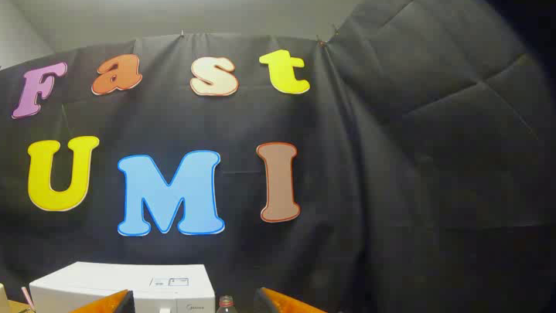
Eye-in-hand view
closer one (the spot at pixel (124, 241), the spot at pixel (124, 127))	spot at pixel (124, 241)
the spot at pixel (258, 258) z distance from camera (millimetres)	760
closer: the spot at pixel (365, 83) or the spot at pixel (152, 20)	spot at pixel (365, 83)
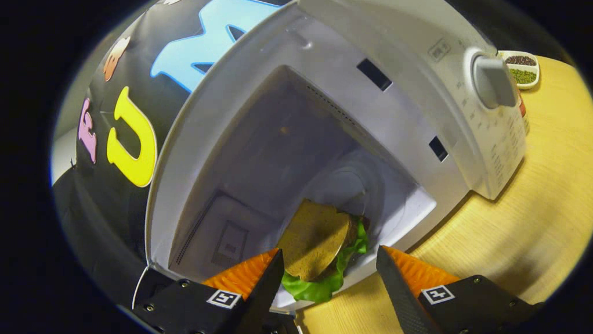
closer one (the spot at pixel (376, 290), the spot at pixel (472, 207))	spot at pixel (472, 207)
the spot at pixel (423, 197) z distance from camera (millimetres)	135
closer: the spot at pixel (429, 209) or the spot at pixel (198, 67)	spot at pixel (429, 209)
